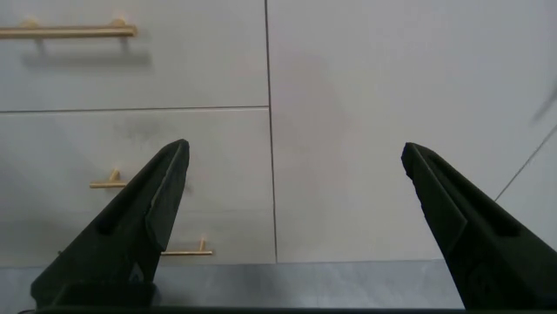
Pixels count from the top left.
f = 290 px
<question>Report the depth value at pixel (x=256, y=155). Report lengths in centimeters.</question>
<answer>Approximately 39 centimeters</answer>
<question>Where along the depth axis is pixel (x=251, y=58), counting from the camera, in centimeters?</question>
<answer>Approximately 29 centimeters</answer>
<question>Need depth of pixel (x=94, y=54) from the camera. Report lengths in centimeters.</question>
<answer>Approximately 28 centimeters</answer>
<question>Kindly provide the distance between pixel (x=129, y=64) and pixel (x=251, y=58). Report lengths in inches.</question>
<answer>Approximately 5 inches</answer>
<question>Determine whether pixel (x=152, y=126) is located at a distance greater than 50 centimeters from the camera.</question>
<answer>No</answer>
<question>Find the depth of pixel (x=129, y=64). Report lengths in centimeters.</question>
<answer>Approximately 29 centimeters</answer>
